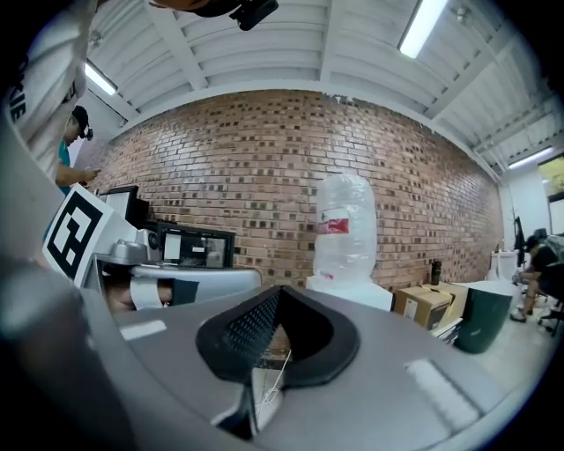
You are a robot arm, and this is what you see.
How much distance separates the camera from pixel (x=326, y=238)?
49.3 centimetres
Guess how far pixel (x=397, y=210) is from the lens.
81.4 centimetres
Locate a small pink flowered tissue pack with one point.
Not in view
